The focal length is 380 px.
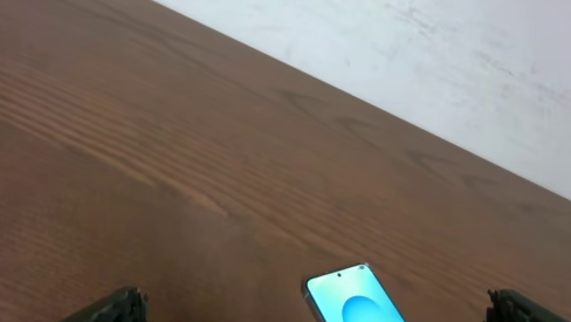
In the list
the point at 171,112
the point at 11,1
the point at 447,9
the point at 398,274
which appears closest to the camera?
the point at 398,274

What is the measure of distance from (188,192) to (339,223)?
5.58 inches

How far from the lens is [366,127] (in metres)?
0.543

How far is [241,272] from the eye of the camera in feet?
0.914

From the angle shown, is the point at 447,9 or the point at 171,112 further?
the point at 447,9

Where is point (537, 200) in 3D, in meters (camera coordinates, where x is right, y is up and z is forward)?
(0.412, -0.065, 0.585)

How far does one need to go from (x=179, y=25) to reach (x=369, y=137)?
31.0 cm

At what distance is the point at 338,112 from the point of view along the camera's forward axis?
540 millimetres

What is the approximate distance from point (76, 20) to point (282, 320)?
16.08 inches

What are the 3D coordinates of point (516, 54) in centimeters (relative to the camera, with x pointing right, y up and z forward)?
(34.0, 15.7, 53.7)

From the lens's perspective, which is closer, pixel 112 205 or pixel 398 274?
pixel 112 205

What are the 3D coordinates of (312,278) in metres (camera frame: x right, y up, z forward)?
(0.022, -0.093, 0.298)

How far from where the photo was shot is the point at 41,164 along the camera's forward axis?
0.287m

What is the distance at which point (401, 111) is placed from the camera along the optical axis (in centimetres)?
61.5

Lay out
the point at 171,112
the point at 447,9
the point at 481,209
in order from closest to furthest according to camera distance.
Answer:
the point at 171,112
the point at 481,209
the point at 447,9

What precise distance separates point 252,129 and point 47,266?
0.240 m

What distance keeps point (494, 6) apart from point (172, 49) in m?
0.436

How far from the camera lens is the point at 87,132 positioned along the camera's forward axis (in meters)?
0.329

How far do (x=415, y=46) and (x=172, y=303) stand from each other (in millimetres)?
486

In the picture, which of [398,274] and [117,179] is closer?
[117,179]

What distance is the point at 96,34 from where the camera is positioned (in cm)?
45.1

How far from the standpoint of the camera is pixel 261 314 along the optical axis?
0.258m

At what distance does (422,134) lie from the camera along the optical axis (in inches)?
23.83
